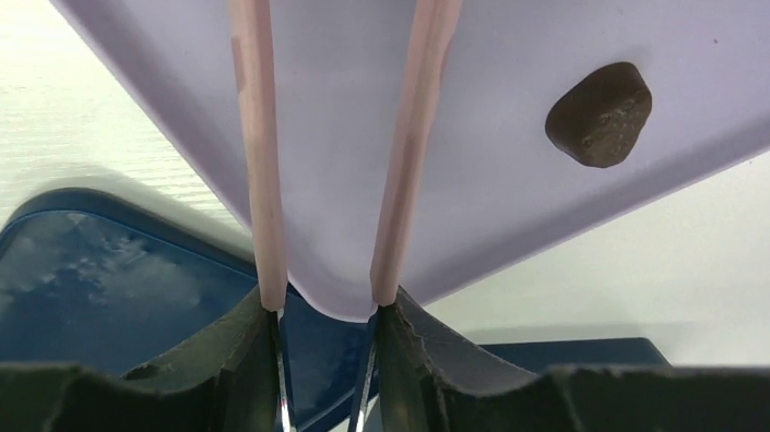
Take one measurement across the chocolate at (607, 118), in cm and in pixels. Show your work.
Actual size ≈ 2.8 cm
Opposite edges: (575, 86), (634, 145)
Size in the image = √((634 − 575)² + (145 − 86)²) = 83 px
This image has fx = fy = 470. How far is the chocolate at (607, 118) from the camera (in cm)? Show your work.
Depth = focal length × actual size / size in the image = 470 × 2.8 / 83 = 15.9 cm
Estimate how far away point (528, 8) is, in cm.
13.7
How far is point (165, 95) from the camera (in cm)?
12.9
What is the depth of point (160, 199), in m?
0.16
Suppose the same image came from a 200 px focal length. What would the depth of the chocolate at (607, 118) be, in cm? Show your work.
Depth = focal length × actual size / size in the image = 200 × 2.8 / 83 = 6.7 cm
